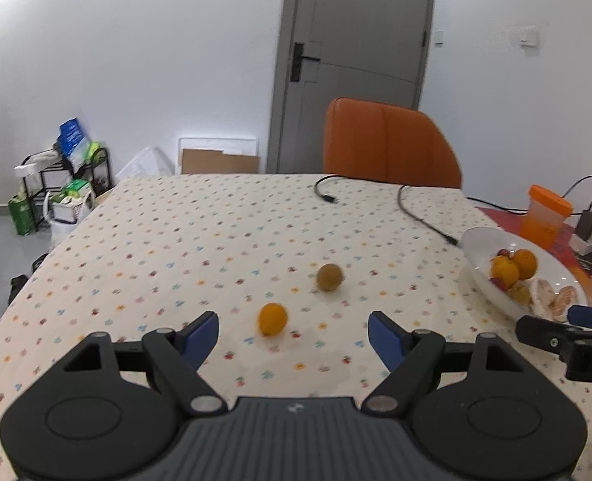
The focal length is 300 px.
Query: the depth at point 105,257?
Result: 0.29 meters
Query: Seen from the camera, which is farther off, point 170,90 or point 187,376?
Result: point 170,90
Query: How far does the camera sit from point 263,76?
Result: 1.48 meters
Query: Point 317,126 is how far from the camera?
Result: 1.65 meters
Query: Please tell me the depth of point 78,362 as seen from the camera.
Result: 0.07 meters
Query: Distance from point 263,76 to point 78,362?
Result: 1.70 meters
Query: Kindly provide the distance between point 75,78 and point 317,126.
Result: 1.56 meters
